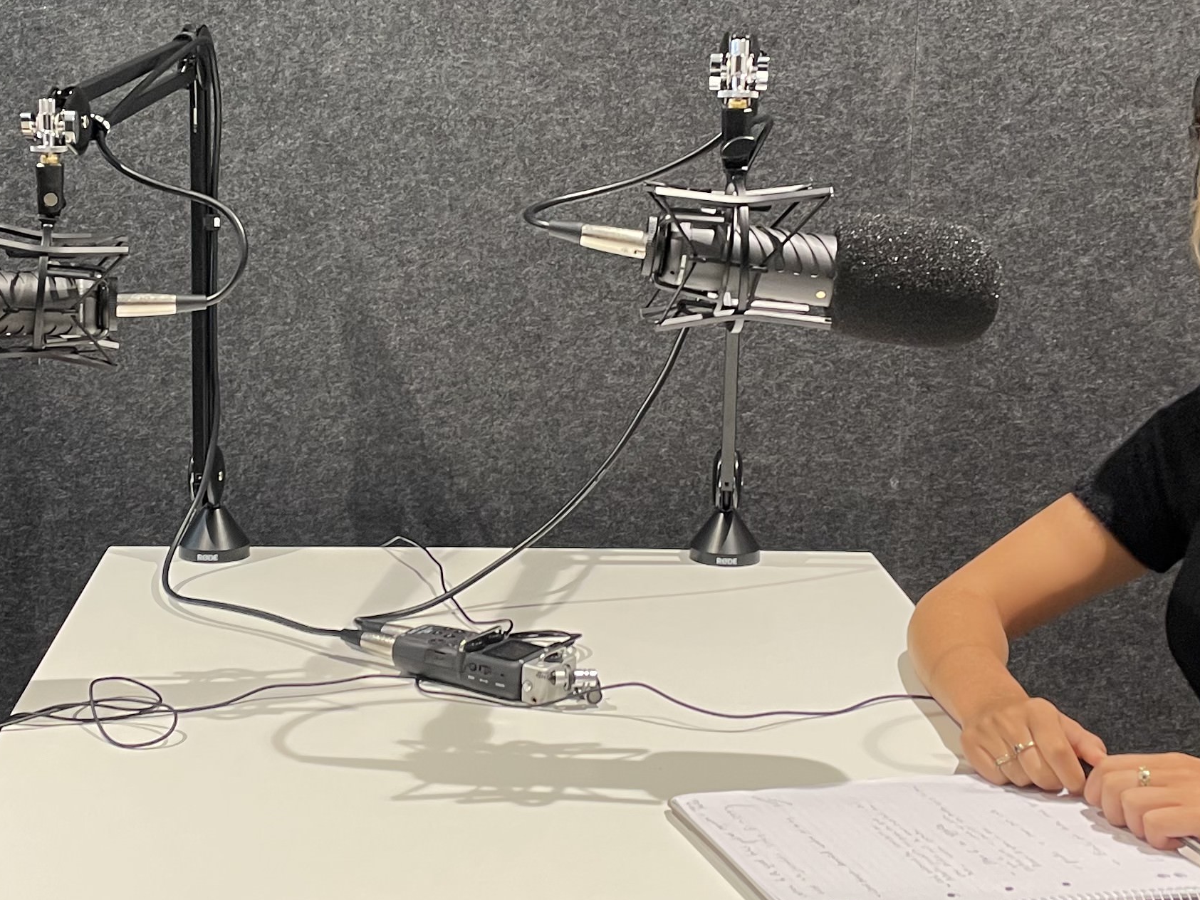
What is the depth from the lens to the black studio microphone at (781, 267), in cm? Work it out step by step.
Edge pixels: (549, 228), (977, 236)
True span parallel to the image plane: about 25.6 cm
Apparent span = sqrt((977 - 549)^2 + (236 - 228)^2) = 428 px
Focal length: about 2010 px
Depth = focal length * true span / apparent span = 2010 * 25.6 / 428 = 120.2 cm
